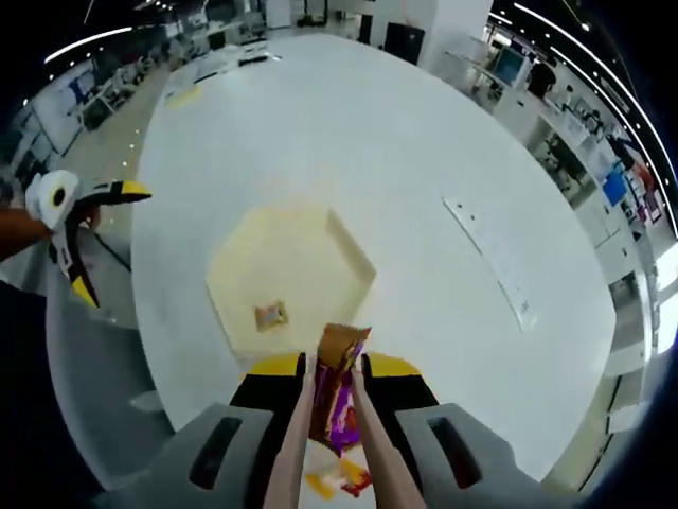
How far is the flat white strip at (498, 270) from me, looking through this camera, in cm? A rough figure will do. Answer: 33
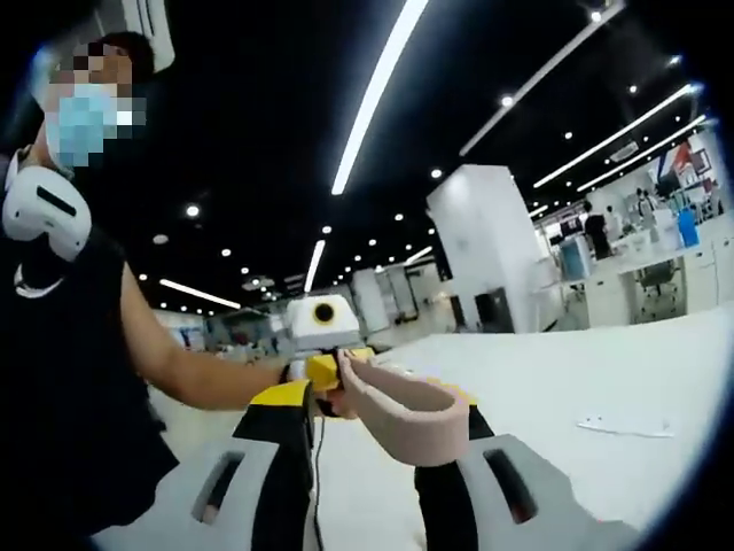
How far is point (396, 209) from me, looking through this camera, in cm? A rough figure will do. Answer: 423
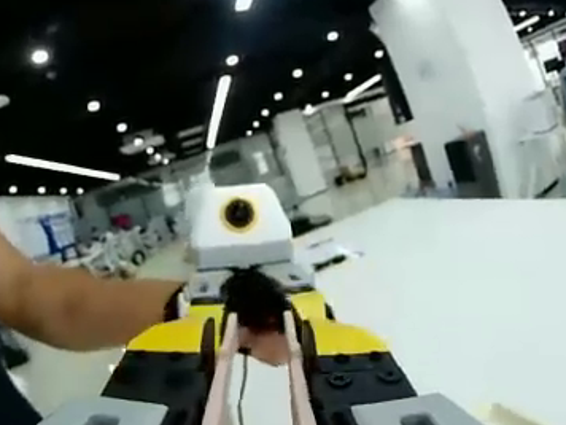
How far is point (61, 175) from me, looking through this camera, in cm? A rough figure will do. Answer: 543
